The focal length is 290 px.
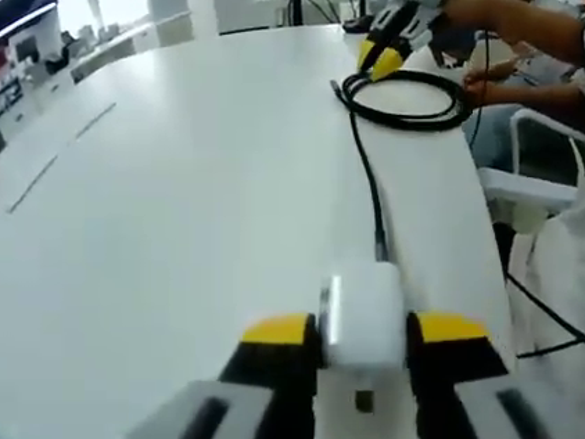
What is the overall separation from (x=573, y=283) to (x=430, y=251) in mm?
243

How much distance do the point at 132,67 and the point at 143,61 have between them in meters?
0.044

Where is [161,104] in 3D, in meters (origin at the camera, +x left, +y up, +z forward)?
(0.213, 0.166, 0.398)

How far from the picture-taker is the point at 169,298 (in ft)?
0.555

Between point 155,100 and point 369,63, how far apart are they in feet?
1.120

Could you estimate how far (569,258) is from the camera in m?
0.232

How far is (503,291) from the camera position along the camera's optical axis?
4.98 inches

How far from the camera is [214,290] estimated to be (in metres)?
0.169

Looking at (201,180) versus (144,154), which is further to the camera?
(144,154)

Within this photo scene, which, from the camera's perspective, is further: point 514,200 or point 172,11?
point 172,11

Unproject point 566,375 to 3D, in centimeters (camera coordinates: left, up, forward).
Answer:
(-25.8, -18.1, 16.5)

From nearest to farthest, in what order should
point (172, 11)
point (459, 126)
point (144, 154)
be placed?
point (459, 126)
point (144, 154)
point (172, 11)

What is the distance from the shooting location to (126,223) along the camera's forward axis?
8.83 inches

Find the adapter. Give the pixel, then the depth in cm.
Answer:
(362, 319), 10.3 cm

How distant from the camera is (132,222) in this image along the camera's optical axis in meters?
0.224

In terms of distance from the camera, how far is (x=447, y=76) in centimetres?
32.9

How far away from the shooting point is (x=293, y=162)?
0.238 metres

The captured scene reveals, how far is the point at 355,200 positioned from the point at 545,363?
29.1 cm
